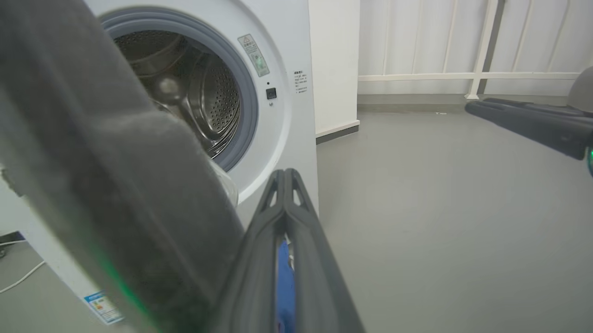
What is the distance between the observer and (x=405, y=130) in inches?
55.02

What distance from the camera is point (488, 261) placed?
0.606 metres

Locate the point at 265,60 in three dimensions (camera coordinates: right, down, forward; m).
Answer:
(-0.059, -0.204, 0.459)

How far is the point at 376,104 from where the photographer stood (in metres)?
1.731

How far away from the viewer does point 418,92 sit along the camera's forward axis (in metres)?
1.840

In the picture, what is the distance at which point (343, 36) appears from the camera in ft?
3.737

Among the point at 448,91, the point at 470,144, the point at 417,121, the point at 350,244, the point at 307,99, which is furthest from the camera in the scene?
the point at 448,91

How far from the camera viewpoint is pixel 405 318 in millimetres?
511

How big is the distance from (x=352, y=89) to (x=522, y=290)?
1092mm

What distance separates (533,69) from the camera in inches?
59.73

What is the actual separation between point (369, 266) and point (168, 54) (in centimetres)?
84.5

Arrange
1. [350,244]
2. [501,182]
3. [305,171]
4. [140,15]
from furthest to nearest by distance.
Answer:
1. [501,182]
2. [350,244]
3. [305,171]
4. [140,15]

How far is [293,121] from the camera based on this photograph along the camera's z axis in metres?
0.523

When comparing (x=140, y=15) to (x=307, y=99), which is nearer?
(x=140, y=15)

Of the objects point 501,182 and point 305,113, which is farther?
point 501,182

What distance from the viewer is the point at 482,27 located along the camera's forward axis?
1.494 metres

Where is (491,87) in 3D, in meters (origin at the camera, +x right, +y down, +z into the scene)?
(1.488, -0.557, 1.650)

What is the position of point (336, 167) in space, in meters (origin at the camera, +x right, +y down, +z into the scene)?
(0.205, 0.033, 1.113)

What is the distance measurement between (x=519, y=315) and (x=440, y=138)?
96.9 cm

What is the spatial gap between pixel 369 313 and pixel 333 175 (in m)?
0.592

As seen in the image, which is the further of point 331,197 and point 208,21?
point 331,197

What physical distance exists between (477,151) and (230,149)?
1214 millimetres

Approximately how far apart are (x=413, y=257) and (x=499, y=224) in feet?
1.102
